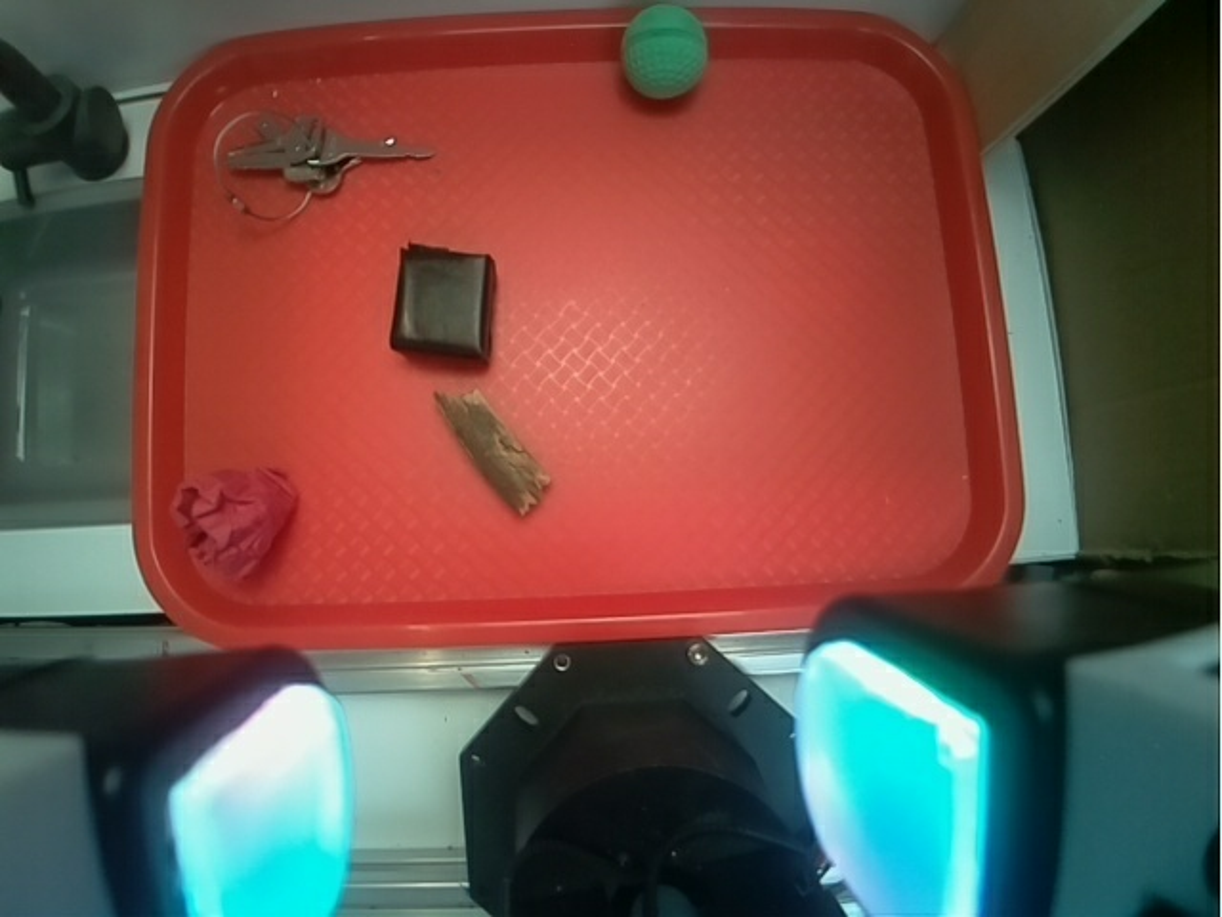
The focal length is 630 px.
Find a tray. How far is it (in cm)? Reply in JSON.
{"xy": [766, 344], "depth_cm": 30.0}
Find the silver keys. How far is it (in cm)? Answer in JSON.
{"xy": [308, 149], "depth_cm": 29.5}
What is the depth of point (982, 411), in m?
0.293
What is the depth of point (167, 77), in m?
0.309
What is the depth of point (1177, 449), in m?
0.248
